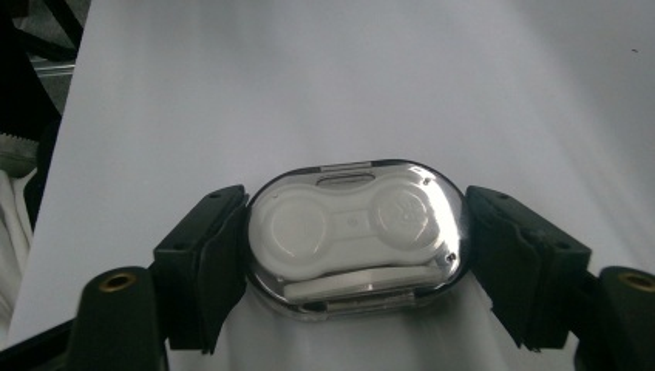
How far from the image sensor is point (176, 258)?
0.197 ft

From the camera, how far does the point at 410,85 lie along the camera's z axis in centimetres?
14.0

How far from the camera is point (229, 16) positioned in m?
0.16

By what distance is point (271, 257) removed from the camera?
0.08 meters

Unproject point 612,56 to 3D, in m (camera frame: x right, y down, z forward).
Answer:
(0.128, -0.058, 0.150)

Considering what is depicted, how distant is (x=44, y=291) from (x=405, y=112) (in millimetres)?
135

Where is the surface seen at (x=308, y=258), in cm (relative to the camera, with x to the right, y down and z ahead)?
(-0.4, 1.7, 7.6)

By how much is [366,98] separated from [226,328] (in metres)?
0.10

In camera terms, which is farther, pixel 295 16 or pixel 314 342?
pixel 295 16

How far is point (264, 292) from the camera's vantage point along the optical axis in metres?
0.08

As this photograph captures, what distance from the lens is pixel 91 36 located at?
150 millimetres

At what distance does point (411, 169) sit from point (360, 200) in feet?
0.05

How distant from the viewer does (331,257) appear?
76 millimetres

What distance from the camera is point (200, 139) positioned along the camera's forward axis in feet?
0.41

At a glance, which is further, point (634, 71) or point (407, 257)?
point (634, 71)

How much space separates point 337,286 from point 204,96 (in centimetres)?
9.9

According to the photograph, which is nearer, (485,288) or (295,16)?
(485,288)
